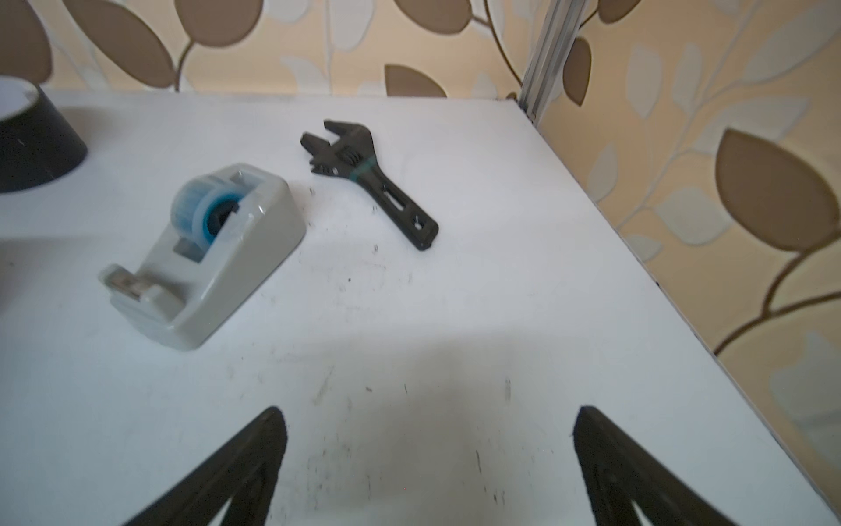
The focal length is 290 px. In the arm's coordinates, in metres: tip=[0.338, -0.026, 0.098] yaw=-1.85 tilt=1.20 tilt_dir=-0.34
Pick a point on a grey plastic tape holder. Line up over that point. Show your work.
Grey plastic tape holder: at (200, 254)
Going straight down, the gripper lands at: (406, 469)
Offset right in the picture ≈ -0.136 m
Offset up in the picture ≈ 0.099 m
Picture right, in the arm's axes = (cos(yaw), sin(yaw)) = (cos(-1.85), sin(-1.85)) = (-0.276, -0.961)
Picture up, in the arm's axes = (-sin(yaw), cos(yaw)) = (0.961, -0.276)
Move = offset right · picture right + offset up · picture up = -0.136 · (-0.276, -0.961) + 0.099 · (0.961, -0.276) = (0.133, 0.103) m
Goal = tip + move = (0.338, -0.026) + (0.133, 0.103) = (0.471, 0.077) m
Distance to move = √(0.133² + 0.103²) = 0.168 m
Lined up to begin with (within 0.02 m)? 0.168 ≥ 0.02, so no
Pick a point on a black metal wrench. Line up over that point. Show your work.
Black metal wrench: at (369, 182)
Going straight down, the gripper lands at: (406, 469)
Offset right in the picture ≈ -0.045 m
Offset up in the picture ≈ 0.213 m
Picture right, in the arm's axes = (cos(yaw), sin(yaw)) = (cos(-1.85), sin(-1.85)) = (-0.276, -0.961)
Picture up, in the arm's axes = (-sin(yaw), cos(yaw)) = (0.961, -0.276)
Move = offset right · picture right + offset up · picture up = -0.045 · (-0.276, -0.961) + 0.213 · (0.961, -0.276) = (0.217, -0.016) m
Goal = tip + move = (0.338, -0.026) + (0.217, -0.016) = (0.555, -0.042) m
Distance to move = √(0.217² + (-0.016)²) = 0.218 m
Lined up to begin with (within 0.02 m)? 0.218 ≥ 0.02, so no
